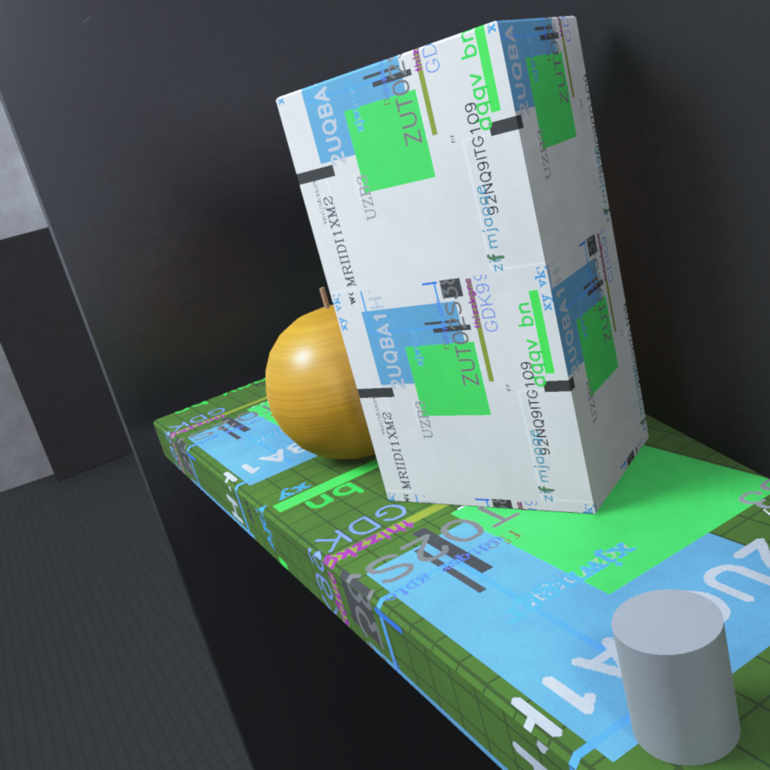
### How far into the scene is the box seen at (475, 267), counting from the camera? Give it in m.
0.271 meters

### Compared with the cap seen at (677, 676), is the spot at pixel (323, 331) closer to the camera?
no

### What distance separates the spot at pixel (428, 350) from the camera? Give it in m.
0.295 meters

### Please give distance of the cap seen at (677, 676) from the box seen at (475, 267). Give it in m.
0.150 meters

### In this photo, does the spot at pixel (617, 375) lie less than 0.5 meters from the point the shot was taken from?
yes

